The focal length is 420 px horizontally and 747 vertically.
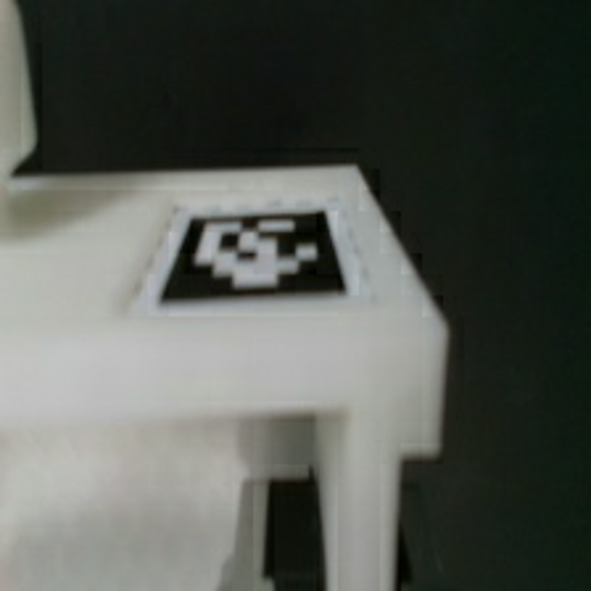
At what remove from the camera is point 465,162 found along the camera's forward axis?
0.133 m

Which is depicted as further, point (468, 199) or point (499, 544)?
point (499, 544)

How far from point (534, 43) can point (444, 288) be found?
0.162 ft

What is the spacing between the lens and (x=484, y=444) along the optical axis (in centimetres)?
15.5

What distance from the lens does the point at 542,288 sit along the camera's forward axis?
143mm

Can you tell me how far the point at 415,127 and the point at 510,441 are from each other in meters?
0.077

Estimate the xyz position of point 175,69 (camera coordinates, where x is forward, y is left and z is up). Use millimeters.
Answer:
(124, 37, 37)

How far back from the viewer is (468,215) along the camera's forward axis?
0.449ft

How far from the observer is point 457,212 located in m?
0.136

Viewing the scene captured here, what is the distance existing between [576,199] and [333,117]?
0.082 m

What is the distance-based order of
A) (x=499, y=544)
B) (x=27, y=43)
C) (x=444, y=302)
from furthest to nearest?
(x=499, y=544) > (x=444, y=302) > (x=27, y=43)

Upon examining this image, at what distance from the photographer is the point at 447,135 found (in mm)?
131

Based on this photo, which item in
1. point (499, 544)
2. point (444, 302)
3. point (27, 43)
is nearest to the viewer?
point (27, 43)

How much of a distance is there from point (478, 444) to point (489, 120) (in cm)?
6.7

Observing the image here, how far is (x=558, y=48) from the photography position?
0.418 ft

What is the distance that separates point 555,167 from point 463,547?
0.086 meters

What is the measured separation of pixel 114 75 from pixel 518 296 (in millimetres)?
136

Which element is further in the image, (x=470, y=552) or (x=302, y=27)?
(x=470, y=552)

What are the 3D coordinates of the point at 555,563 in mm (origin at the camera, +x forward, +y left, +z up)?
(168, -103, -62)

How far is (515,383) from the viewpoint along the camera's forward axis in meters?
0.150

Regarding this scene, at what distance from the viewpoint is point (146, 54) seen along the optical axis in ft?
0.401

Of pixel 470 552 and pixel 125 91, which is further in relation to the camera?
pixel 470 552

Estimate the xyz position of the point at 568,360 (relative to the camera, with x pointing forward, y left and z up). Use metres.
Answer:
(0.149, -0.096, -0.014)
